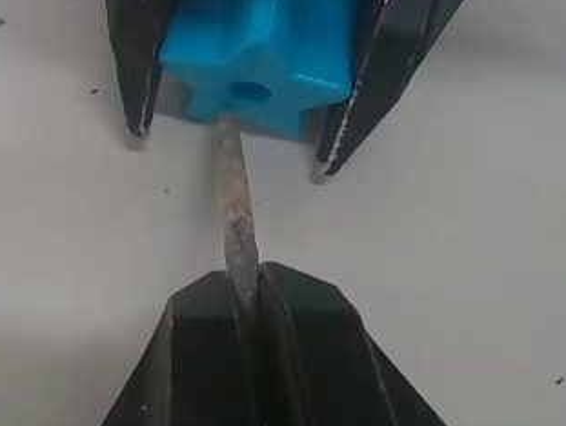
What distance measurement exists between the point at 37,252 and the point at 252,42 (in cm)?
4.9

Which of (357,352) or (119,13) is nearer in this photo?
(357,352)

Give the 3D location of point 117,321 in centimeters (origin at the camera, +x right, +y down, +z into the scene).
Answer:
(-2.7, 1.8, 11.5)

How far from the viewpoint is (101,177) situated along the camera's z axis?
0.124 metres

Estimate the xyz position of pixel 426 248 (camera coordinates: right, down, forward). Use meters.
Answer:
(0.025, 0.006, 0.131)

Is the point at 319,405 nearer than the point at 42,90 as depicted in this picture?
Yes

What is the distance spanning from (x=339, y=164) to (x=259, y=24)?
0.096 feet

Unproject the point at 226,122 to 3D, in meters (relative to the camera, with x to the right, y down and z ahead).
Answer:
(-0.010, -0.016, 0.131)

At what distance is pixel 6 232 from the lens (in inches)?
4.62

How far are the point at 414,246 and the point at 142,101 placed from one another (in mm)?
54

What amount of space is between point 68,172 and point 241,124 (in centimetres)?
3.2

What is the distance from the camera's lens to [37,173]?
12.2cm

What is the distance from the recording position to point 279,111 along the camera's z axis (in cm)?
12.6

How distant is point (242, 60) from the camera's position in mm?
114

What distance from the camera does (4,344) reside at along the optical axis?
0.110m

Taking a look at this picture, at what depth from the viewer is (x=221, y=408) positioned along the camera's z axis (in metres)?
0.063

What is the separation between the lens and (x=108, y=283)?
0.117 metres

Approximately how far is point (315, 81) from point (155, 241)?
38 millimetres

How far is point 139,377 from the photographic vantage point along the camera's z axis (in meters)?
0.072
